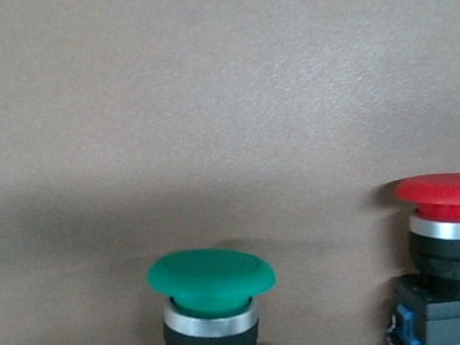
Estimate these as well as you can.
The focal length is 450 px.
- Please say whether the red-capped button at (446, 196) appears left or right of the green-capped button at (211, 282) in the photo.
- right
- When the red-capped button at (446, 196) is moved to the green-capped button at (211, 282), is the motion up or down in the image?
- down
